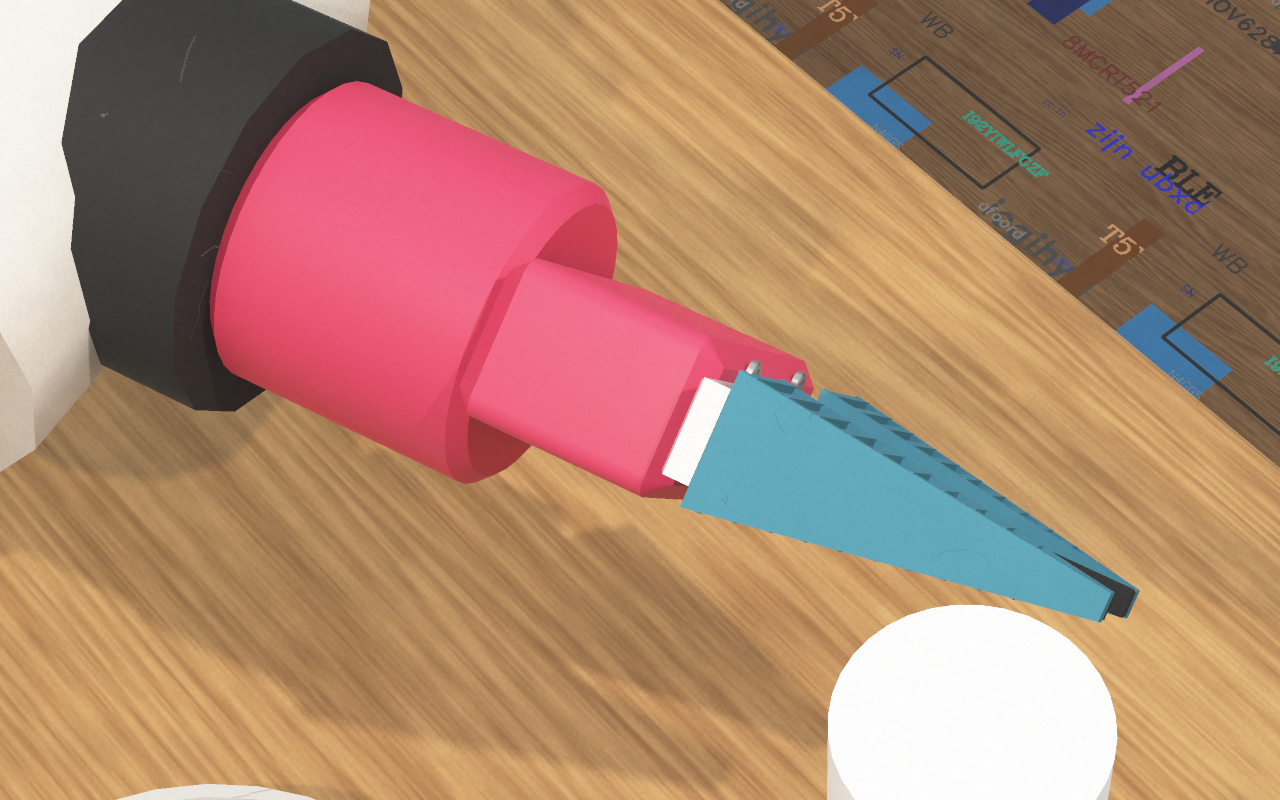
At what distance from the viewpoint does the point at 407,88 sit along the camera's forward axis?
30.76 inches

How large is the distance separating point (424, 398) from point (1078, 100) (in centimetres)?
149.2

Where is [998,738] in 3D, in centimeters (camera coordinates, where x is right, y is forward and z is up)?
(3.7, 31.8, -3.5)

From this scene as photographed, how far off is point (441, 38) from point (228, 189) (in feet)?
0.791

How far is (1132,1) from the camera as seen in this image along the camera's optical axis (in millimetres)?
2046

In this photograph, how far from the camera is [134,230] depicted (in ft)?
1.827

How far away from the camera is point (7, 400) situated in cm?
57.3

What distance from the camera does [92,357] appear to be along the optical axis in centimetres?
58.4

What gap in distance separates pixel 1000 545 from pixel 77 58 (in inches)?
7.52

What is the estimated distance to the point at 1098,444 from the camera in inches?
27.82

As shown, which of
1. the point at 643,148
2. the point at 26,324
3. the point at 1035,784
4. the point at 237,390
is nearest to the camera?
the point at 1035,784

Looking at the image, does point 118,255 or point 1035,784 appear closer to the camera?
point 1035,784

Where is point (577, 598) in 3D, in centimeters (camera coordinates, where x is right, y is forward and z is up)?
(-1.4, 68.8, -4.5)

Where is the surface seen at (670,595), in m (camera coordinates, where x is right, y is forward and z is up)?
(0.007, 0.687, -0.044)

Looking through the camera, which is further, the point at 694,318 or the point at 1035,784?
the point at 694,318

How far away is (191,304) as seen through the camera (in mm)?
564

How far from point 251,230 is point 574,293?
2.59 inches

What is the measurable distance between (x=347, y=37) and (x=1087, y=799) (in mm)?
302

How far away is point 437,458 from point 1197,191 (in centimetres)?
144.5

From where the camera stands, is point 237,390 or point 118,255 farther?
point 237,390

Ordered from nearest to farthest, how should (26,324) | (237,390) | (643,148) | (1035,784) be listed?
(1035,784) → (26,324) → (237,390) → (643,148)

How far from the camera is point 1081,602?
0.522 m

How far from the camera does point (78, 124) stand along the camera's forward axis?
0.559 metres
